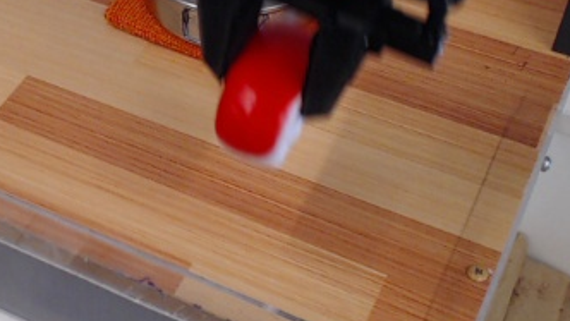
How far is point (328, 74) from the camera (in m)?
0.35
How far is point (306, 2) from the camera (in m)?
0.34
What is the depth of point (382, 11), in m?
0.33
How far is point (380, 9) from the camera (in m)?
0.33
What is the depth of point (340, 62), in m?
0.34
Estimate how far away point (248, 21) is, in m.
0.38
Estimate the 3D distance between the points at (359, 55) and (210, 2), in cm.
5.4
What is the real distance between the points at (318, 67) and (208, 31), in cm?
4.1
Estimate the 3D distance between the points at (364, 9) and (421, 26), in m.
0.02
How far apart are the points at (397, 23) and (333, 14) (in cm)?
2.0
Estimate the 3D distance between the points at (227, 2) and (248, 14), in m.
0.02
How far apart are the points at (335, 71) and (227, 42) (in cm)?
4.1
